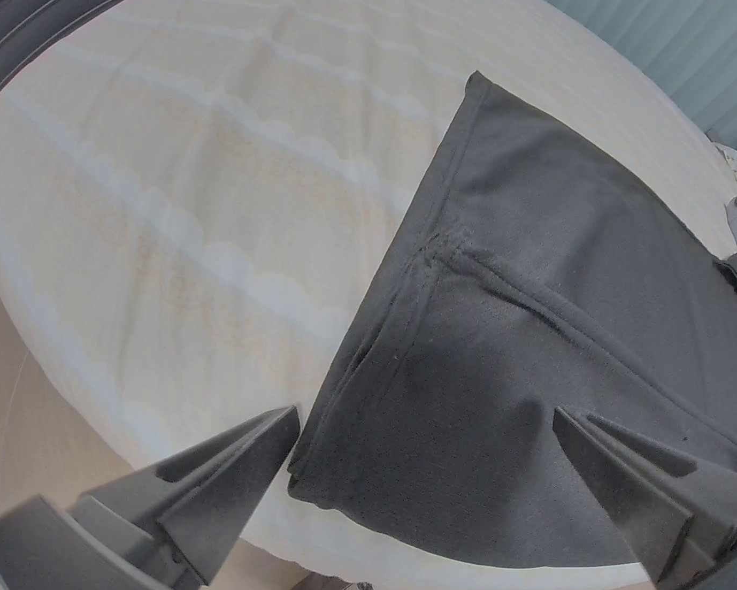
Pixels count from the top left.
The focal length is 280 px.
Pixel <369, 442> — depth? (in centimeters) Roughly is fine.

approx. 10 centimeters

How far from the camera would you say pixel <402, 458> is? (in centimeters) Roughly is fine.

approx. 10 centimeters

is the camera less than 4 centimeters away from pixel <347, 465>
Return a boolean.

false

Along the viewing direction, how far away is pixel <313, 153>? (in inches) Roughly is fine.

approx. 6 inches

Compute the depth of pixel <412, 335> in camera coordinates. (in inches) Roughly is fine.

approx. 4 inches

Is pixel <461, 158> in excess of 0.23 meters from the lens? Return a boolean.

false

